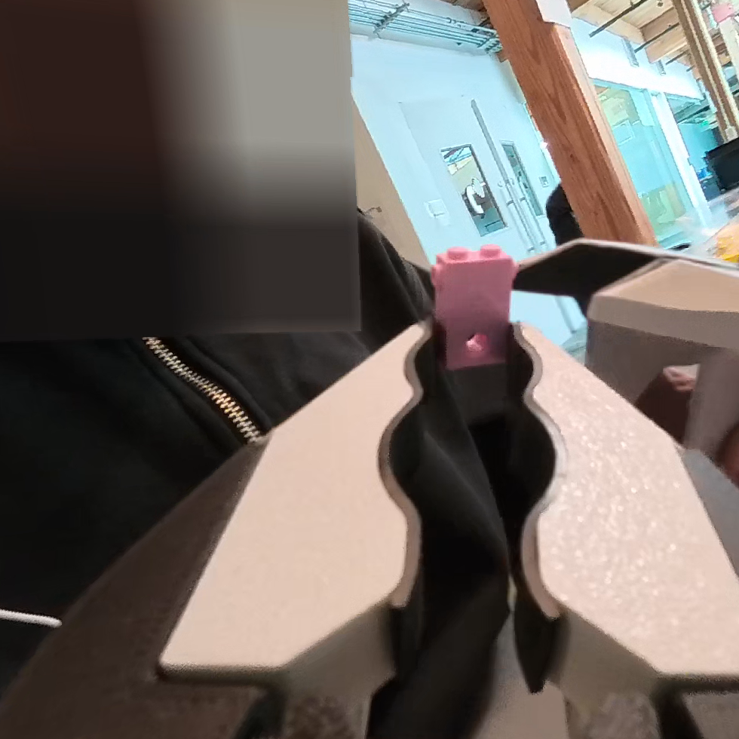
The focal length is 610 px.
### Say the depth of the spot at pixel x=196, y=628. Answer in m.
Roughly 0.071 metres

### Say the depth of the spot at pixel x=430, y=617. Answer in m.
Roughly 0.278 metres

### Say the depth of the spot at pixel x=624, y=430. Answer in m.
Roughly 0.091 metres

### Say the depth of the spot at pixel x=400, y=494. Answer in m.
Roughly 0.085 metres

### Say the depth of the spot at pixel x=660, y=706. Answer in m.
Roughly 0.057 metres

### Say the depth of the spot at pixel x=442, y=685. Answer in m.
Roughly 0.256 metres

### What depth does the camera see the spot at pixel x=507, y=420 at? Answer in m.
Roughly 0.405 metres

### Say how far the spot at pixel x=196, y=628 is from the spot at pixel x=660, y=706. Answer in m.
Roughly 0.051 metres

